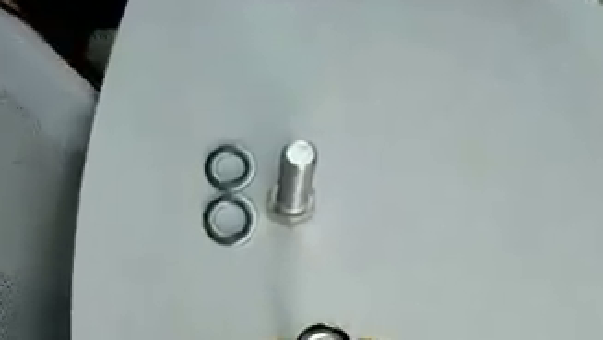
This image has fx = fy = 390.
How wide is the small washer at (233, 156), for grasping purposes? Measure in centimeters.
3.4 cm

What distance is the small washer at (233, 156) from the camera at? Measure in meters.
0.277 m

